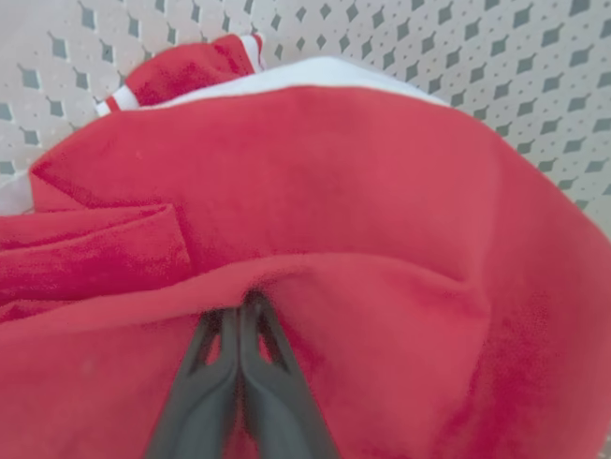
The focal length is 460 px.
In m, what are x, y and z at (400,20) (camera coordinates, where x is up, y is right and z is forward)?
(0.081, 0.036, 0.184)

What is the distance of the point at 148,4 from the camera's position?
15.6cm

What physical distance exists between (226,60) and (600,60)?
13.1 cm

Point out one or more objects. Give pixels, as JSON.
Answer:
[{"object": "clothing", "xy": [360, 214]}]

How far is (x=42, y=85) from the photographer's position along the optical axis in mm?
140

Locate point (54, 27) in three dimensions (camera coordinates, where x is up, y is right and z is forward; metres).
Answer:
(0.061, -0.076, 0.131)

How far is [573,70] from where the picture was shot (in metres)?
0.161

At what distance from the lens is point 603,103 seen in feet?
0.534

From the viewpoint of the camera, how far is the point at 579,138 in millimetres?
176

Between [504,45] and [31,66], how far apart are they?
158 mm

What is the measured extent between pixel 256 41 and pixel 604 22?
0.416 ft

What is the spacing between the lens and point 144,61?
0.174 m

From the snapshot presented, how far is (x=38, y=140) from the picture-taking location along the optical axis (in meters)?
0.151

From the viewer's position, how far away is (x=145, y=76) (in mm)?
174
